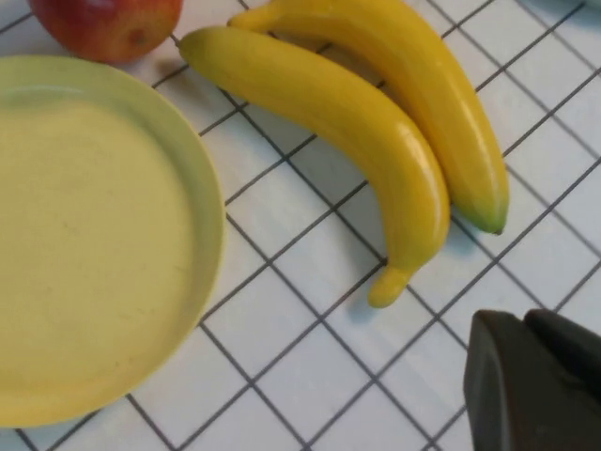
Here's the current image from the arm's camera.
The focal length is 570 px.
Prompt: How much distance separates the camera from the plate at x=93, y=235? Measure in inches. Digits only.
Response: 11.5

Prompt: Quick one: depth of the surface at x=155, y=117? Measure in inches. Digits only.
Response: 12.0

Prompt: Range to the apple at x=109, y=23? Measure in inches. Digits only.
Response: 10.8

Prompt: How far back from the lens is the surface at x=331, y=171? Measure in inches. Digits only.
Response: 12.3

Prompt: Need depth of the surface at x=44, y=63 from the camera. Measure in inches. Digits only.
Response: 11.8

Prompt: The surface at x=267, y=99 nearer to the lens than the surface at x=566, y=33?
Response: yes

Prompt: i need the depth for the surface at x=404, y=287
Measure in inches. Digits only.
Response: 11.1

